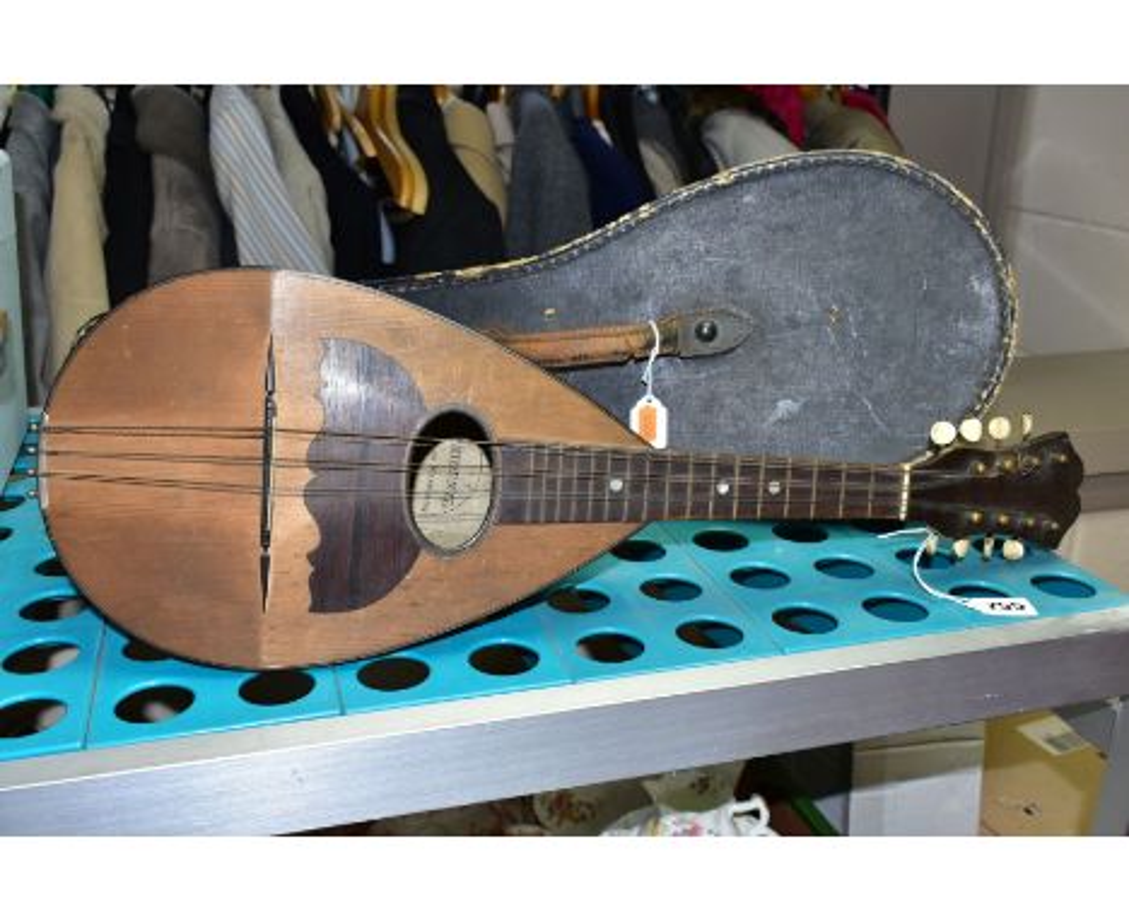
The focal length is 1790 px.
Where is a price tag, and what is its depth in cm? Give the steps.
Location: (1002, 606)
Opposite edges: (961, 601), (1038, 613)
Span in pixels = sqrt((1038 - 961)**2 + (613 - 601)**2) = 78 px
Real span ~ 4.3 cm
Depth = focal length * real span / span in pixels = 1790 * 4.3 / 78 = 98.7 cm
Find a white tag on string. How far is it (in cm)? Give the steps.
Location: (963, 601)
Opposite edges: (879, 536), (1036, 616)
Span in pixels = sqrt((1036 - 879)**2 + (616 - 536)**2) = 176 px
Real span ~ 9.8 cm
Depth = focal length * real span / span in pixels = 1790 * 9.8 / 176 = 99.7 cm
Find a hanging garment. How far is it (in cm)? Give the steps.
Location: (78, 220)
Opposite edges: (56, 372), (83, 88)
Span in pixels = sqrt((83 - 56)**2 + (372 - 88)**2) = 285 px
Real span ~ 20.7 cm
Depth = focal length * real span / span in pixels = 1790 * 20.7 / 285 = 130.0 cm
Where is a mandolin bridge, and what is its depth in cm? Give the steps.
Location: (266, 476)
Opposite edges: (264, 611), (271, 341)
Span in pixels = sqrt((271 - 264)**2 + (611 - 341)**2) = 270 px
Real span ~ 13.9 cm
Depth = focal length * real span / span in pixels = 1790 * 13.9 / 270 = 92.2 cm
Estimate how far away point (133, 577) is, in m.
0.918
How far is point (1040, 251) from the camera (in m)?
1.693
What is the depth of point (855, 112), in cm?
163.5
